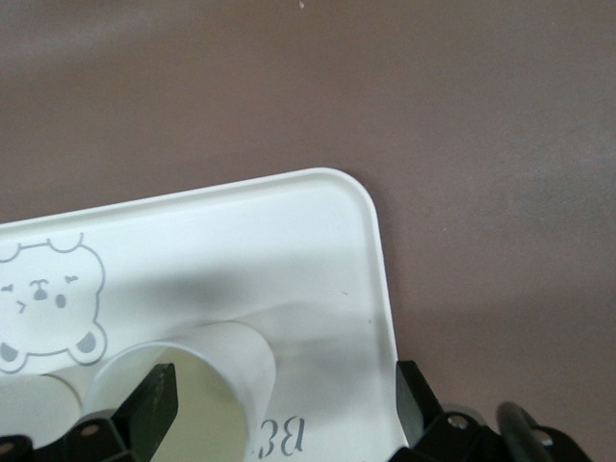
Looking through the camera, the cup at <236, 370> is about 16.8 centimetres away.
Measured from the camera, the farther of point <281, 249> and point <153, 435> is point <281, 249>.
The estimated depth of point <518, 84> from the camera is 21.3 centimetres.
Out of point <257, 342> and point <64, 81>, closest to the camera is point <257, 342>.
